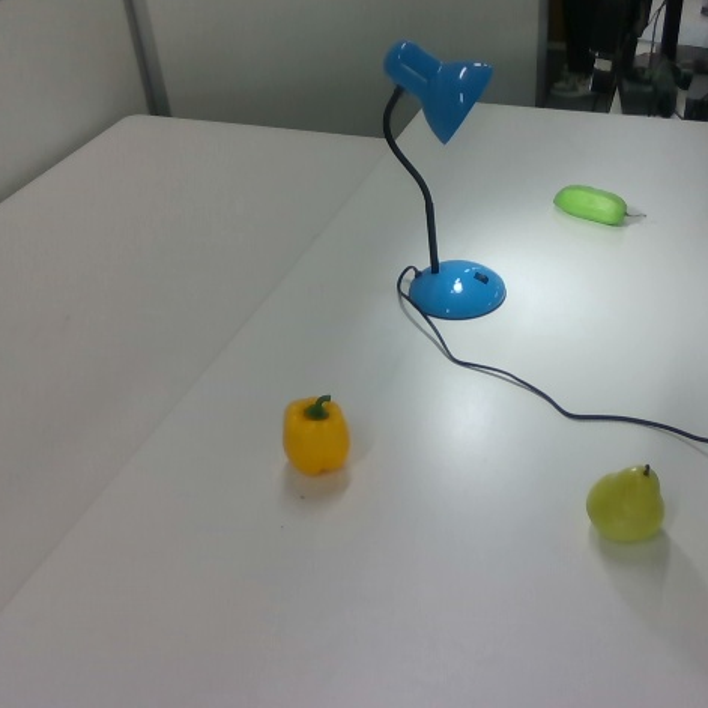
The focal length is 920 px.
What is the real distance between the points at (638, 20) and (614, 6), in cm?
10.4
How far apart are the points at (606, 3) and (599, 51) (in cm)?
4.6
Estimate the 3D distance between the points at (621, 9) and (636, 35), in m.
0.123
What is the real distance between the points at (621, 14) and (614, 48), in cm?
3.3
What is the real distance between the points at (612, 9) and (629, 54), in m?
0.132
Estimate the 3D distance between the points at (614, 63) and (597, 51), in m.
0.032
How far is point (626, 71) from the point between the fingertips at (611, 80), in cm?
4.4
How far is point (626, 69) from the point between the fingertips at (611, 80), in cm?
4.4
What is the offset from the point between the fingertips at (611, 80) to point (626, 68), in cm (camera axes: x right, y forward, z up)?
2.3, 3.0, 2.2
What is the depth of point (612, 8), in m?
0.907
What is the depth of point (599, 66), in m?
0.952
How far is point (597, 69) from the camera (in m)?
0.954
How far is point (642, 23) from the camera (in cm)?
99.5
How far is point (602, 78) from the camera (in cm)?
95.7
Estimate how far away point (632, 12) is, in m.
0.941
